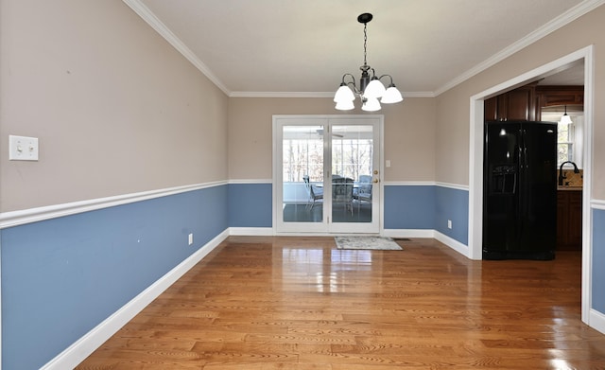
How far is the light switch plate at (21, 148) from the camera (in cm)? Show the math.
Endpoints: (8, 148), (39, 148)
True size ≈ 13.9 cm
Apparent size = 39 - 8 = 31 px
Focal length ≈ 290 px
Depth = focal length × true size / apparent size = 290 × 13.9 / 31 = 130.0 cm
